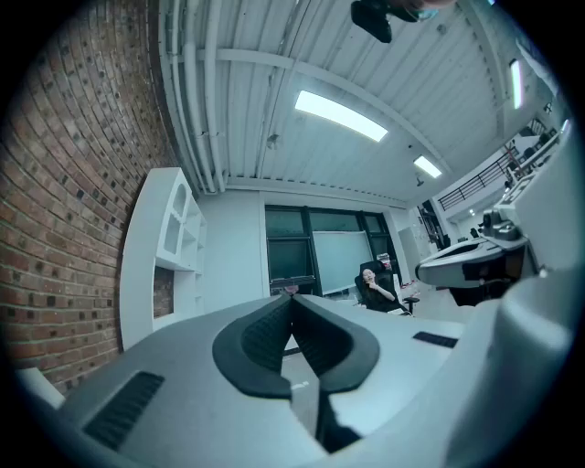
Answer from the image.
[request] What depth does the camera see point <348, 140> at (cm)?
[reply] 174
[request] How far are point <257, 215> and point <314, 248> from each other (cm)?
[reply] 121
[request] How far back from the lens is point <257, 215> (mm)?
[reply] 2204
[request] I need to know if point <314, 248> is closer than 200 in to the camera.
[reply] yes
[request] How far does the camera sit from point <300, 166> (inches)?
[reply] 87
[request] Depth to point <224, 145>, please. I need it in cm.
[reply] 159
